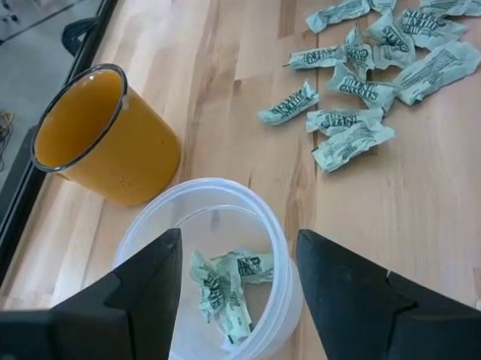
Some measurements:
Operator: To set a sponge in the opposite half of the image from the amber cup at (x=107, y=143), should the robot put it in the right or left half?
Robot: right
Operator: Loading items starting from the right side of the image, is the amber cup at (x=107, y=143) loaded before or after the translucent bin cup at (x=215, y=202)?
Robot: after
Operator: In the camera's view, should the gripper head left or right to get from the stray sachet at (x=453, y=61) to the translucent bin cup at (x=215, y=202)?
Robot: left
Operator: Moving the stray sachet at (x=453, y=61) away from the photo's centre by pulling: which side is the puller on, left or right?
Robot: right
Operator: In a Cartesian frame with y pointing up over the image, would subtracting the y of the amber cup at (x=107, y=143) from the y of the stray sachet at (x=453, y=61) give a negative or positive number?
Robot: positive
